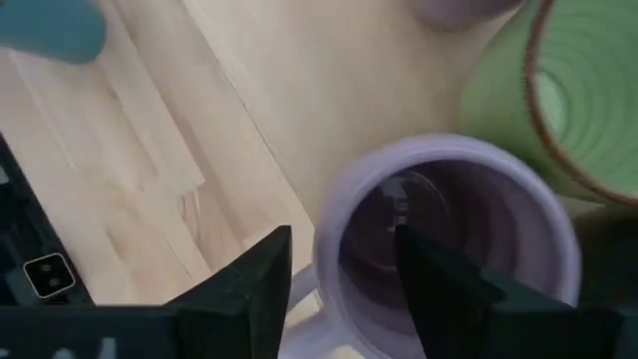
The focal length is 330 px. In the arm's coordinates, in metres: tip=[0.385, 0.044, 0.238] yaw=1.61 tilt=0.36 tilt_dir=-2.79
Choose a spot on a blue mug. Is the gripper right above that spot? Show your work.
Blue mug: pixel (52, 29)
Going straight down, the gripper lands at: (352, 194)
Gap right in the picture ≈ -0.281 m
Gap up in the picture ≈ 0.158 m
Picture right, in the arm's axes = (cos(yaw), sin(yaw)) = (cos(1.61), sin(1.61)) = (-0.039, 0.999)
Picture up, in the arm's axes = (-sin(yaw), cos(yaw)) = (-0.999, -0.039)
Move = gap right · picture right + gap up · picture up = -0.281 · (-0.039, 0.999) + 0.158 · (-0.999, -0.039) = (-0.147, -0.287) m
New position = tip + move = (0.385, 0.044) + (-0.147, -0.287) = (0.238, -0.243) m
Length of the move = √((-0.147)² + (-0.287)²) = 0.322 m
Lined up (within 0.02 m)? 0.322 ≥ 0.02, so no
